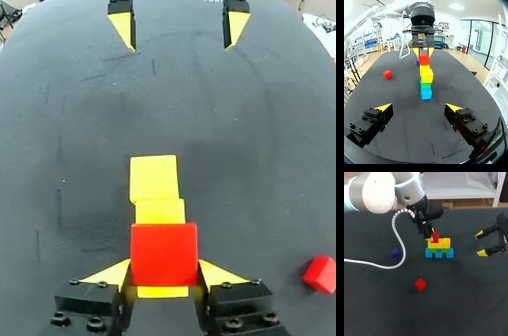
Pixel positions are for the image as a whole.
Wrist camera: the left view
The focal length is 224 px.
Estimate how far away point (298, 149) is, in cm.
23.8
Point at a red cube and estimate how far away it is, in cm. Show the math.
Position in the image: (165, 253)
Opposite edges: (130, 255), (197, 255)
Size in pixels = 197 - 130 = 67 px
True size ≈ 3.3 cm
Depth = focal length * true size / size in pixels = 224 * 3.3 / 67 = 11.0 cm
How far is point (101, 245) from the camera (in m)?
0.218
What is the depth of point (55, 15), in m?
0.368
